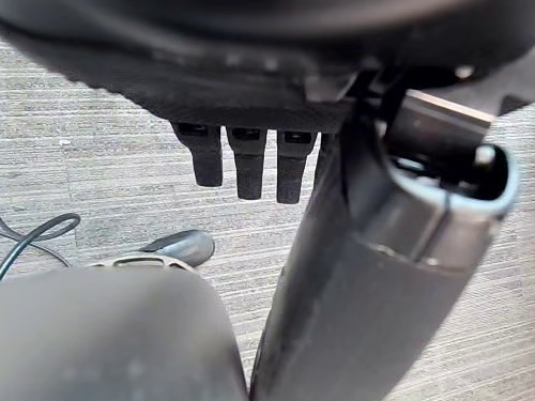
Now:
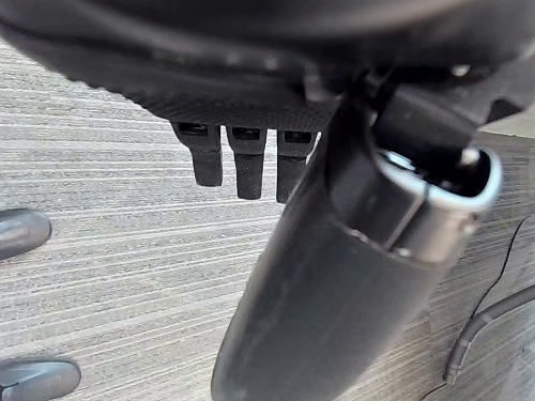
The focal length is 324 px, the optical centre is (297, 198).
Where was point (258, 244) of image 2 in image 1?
hidden
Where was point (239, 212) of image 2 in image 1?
hidden
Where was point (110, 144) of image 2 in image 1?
hidden
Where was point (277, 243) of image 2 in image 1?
on the gripper
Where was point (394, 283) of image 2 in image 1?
on the gripper
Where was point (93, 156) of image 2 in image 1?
hidden
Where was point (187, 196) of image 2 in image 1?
hidden
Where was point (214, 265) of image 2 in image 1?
hidden
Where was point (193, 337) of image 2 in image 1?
hidden
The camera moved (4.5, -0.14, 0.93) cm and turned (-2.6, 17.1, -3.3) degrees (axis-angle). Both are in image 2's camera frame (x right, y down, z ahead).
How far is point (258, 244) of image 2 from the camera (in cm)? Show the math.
Same point in image 1: hidden, so can't triangulate
Depth by eye: about 68.6 cm
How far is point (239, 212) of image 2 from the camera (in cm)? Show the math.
Same point in image 1: hidden, so can't triangulate
Depth by eye: about 66.6 cm
